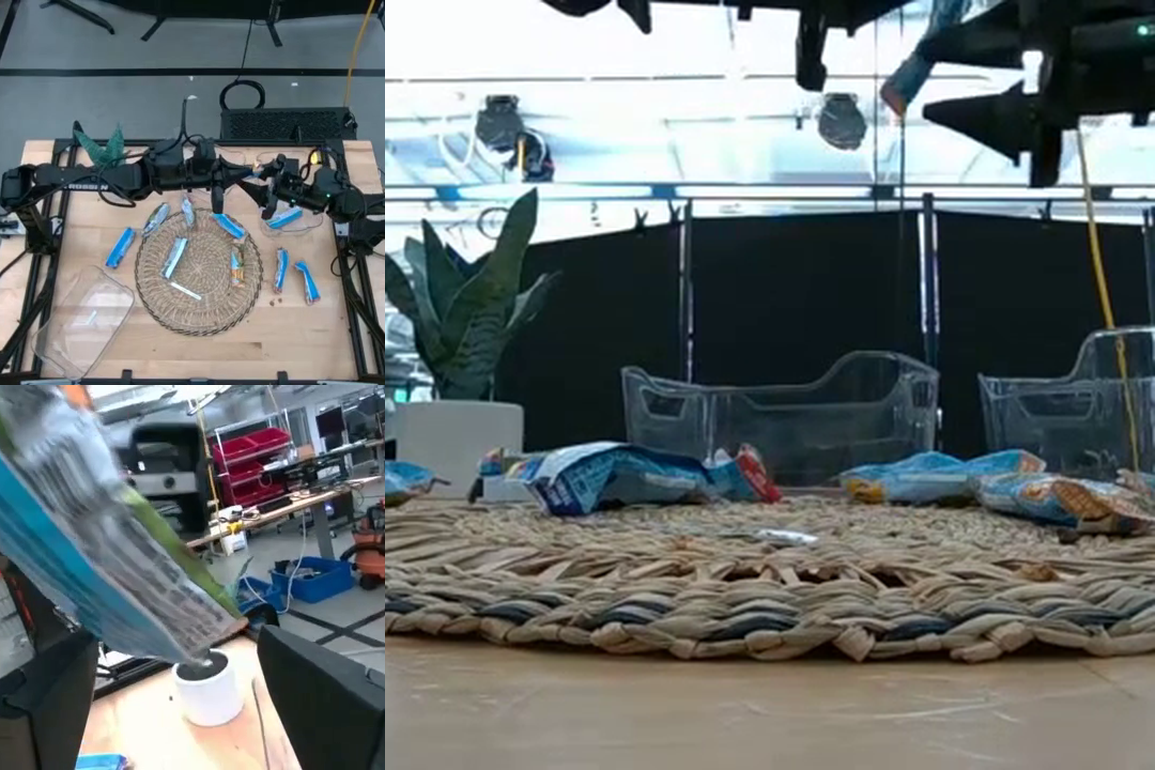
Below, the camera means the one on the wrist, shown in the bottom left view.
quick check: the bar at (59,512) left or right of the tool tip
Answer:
left
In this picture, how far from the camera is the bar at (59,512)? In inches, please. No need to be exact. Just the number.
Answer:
3
